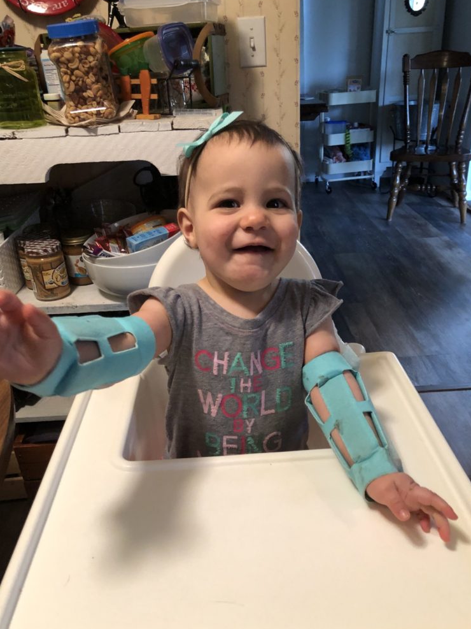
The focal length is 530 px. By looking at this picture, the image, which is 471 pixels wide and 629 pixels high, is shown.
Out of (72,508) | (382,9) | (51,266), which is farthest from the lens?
(382,9)

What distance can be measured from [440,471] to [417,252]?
257cm

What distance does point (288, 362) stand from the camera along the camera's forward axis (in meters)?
0.74

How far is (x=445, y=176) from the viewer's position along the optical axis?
3757 mm

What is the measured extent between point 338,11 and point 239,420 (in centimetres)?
446

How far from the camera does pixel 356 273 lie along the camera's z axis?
276 cm

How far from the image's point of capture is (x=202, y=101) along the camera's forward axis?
128cm

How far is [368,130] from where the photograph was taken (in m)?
4.21

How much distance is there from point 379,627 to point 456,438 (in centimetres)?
129

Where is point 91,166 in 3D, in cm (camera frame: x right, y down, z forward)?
(-43, -44, 159)

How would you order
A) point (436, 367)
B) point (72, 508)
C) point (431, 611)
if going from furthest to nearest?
point (436, 367) > point (72, 508) > point (431, 611)

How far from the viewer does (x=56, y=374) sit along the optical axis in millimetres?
457

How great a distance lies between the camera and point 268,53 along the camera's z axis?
1445 millimetres

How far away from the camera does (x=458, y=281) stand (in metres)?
2.61

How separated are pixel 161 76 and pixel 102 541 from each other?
1.04m

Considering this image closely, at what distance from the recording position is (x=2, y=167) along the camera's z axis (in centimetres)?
116

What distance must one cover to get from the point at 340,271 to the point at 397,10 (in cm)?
245

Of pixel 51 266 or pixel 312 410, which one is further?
pixel 51 266

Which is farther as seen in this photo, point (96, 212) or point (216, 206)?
point (96, 212)

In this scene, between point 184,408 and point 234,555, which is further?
point 184,408

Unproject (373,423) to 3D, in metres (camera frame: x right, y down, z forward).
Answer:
(0.16, 0.12, 0.60)

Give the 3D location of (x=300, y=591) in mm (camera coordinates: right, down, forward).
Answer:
(56, 241, 463)

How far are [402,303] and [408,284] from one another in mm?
218
